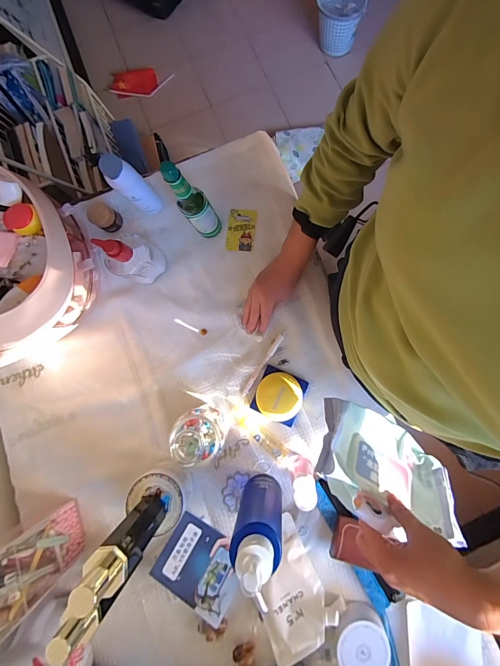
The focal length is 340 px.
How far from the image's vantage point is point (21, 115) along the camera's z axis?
0.85 m

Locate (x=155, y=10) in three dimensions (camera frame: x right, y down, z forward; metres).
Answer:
(-0.455, -1.561, 1.414)

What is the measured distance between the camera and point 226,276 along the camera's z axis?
0.64 metres

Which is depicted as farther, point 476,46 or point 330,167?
point 330,167

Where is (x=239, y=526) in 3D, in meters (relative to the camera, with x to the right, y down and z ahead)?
(-0.006, 0.235, 0.505)

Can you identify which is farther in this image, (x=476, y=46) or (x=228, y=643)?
(x=228, y=643)

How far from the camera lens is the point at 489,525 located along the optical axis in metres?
1.23

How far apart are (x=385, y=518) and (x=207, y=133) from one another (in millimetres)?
1593

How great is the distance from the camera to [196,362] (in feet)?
2.15

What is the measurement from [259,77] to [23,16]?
93.2cm

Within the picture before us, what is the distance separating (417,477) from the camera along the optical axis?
1.583 ft

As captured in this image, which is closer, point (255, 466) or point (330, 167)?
point (330, 167)

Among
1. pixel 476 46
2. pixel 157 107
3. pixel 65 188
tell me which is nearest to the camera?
pixel 476 46

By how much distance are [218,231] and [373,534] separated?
0.52 metres

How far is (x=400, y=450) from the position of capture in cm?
50.2

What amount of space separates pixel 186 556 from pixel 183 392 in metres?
0.25

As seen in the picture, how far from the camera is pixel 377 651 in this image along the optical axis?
0.58 metres

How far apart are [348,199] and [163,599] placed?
27.13 inches

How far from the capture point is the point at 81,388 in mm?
683

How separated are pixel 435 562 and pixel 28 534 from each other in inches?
21.33

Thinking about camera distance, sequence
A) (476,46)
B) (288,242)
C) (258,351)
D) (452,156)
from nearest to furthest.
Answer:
(476,46) < (452,156) < (288,242) < (258,351)

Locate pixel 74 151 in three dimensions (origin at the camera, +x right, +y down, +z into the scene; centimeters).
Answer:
(-48.1, -51.9, 92.0)

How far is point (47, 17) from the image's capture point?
1.30 metres
